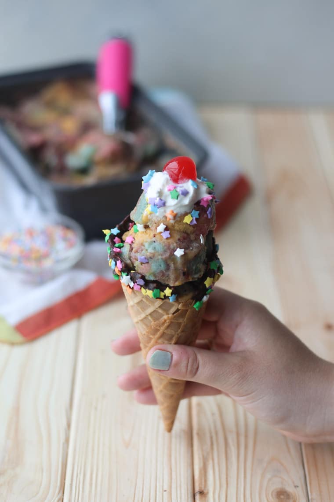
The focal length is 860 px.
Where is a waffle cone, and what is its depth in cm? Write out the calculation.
Location: (162, 332)
Opposite edges: (160, 300), (169, 431)
Apparent span = sqrt((169 - 160)^2 + (431 - 300)^2) = 131 px
True span ≈ 8.8 cm
Distance from the camera = focal length * true span / apparent span = 860 * 8.8 / 131 = 57.8 cm
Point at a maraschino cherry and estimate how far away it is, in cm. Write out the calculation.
Location: (180, 169)
Opposite edges: (164, 167), (196, 172)
Apparent span = sqrt((196 - 164)^2 + (172 - 167)^2) = 32 px
True span ≈ 2.0 cm
Distance from the camera = focal length * true span / apparent span = 860 * 2.0 / 32 = 53.8 cm
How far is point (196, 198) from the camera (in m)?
0.532
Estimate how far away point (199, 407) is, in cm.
65.9
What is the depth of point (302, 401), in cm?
59.1
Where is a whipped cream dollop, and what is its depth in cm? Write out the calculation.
Location: (171, 197)
Opposite edges: (145, 193), (208, 194)
Apparent span = sqrt((208 - 145)^2 + (194 - 193)^2) = 63 px
True span ≈ 3.9 cm
Distance from the camera = focal length * true span / apparent span = 860 * 3.9 / 63 = 53.2 cm
